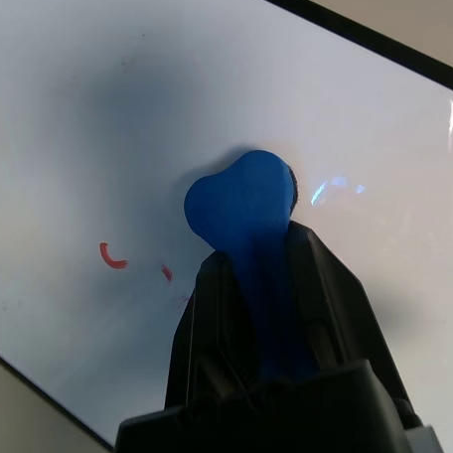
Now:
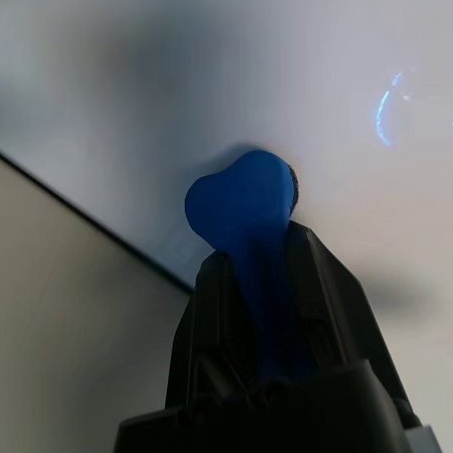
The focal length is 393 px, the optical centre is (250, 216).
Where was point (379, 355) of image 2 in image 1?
on the gripper
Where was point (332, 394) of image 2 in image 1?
on the gripper
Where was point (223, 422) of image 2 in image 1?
on the gripper
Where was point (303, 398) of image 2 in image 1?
on the gripper
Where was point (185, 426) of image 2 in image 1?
on the gripper
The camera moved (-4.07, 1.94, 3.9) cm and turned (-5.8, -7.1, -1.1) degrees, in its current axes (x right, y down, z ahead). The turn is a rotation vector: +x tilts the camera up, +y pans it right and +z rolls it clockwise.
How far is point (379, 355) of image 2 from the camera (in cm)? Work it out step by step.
Same point in image 1: it moves with the camera, so can't triangulate
Depth by eye ≈ 8.2 cm
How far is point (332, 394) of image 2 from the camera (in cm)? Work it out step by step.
Same point in image 1: it moves with the camera, so can't triangulate
Depth by eye ≈ 6.4 cm
